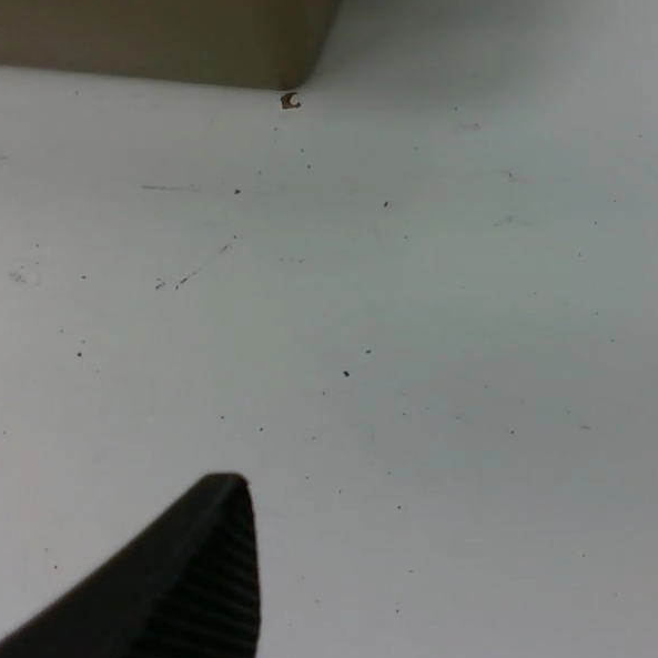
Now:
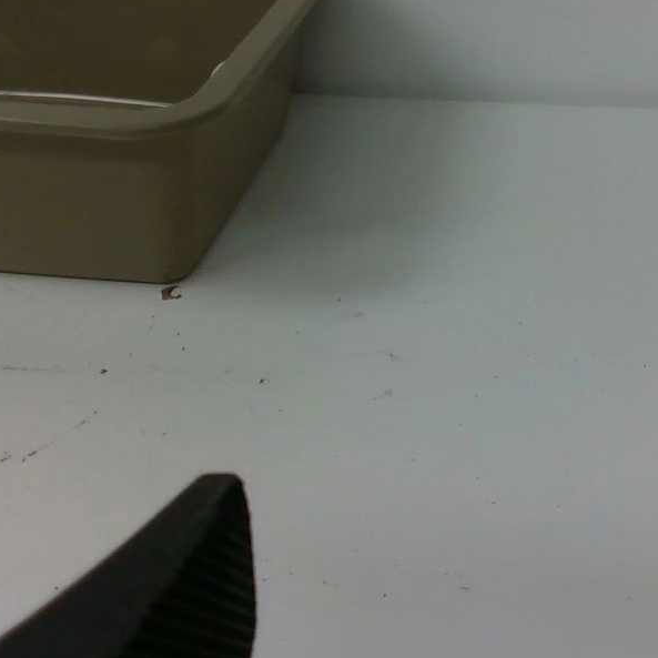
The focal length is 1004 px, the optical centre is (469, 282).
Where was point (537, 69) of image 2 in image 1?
out of view
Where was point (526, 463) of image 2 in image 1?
[642, 298]
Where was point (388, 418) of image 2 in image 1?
[508, 247]
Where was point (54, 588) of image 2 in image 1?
[218, 418]
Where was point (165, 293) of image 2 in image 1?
[285, 101]
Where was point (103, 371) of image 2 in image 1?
[235, 192]
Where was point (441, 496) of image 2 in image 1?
[559, 333]
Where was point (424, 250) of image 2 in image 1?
[540, 44]
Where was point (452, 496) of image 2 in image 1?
[569, 333]
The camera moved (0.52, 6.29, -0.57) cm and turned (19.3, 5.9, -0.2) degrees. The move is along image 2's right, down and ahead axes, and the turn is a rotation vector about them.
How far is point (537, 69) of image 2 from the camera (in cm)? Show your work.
In image 1: out of view, so can't triangulate
Depth ≈ 59.3 cm
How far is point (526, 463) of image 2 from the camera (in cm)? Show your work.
In image 1: (642, 298)
Lens distortion: small
Without the rotation = (642, 298) rotated by (-19.3, -5.9, 0.2) degrees = (543, 650)
Shift in y = 650 - 463 = 187 px
Pixels from centre = 650 - 282 = 368 px
Depth = (focal length · move down - pixels from centre · move ahead) / shift = (1004 · 6.29 - 368 · (-0.57)) / 187 = (6315.16 - (-209.76)) / 187 = 6524.92 / 187 = 34.9 cm
